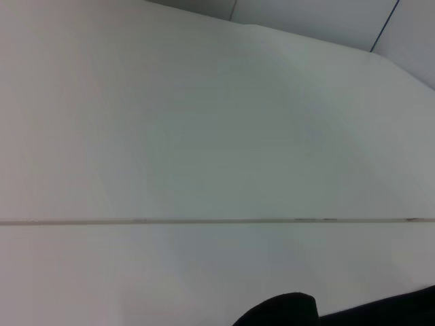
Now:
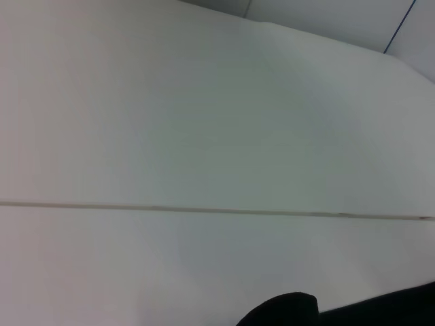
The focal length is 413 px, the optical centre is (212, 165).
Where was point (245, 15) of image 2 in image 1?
[230, 18]
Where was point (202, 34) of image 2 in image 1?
[188, 39]
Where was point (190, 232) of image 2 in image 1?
[180, 242]
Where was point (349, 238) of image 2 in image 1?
[340, 241]
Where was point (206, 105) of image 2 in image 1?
[194, 111]
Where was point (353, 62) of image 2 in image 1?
[340, 61]
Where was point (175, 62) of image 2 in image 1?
[161, 68]
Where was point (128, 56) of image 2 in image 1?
[114, 64]
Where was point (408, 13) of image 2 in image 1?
[393, 11]
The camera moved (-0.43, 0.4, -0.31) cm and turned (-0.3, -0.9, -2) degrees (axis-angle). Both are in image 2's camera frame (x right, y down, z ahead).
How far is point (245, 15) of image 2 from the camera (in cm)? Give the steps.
In image 1: (230, 18)
Lens distortion: small
Without the rotation = (230, 18) rotated by (0.3, 0.9, 2) degrees = (242, 16)
Disparity in x = 242 − 245 = -3 px, too small to triangulate
Depth ≈ 84.2 cm
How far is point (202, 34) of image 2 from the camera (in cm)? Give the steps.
In image 1: (188, 39)
Lens distortion: small
Without the rotation = (188, 39) rotated by (0.3, 0.9, 2) degrees = (199, 36)
Disparity in x = 199 − 202 = -3 px, too small to triangulate
Depth ≈ 64.8 cm
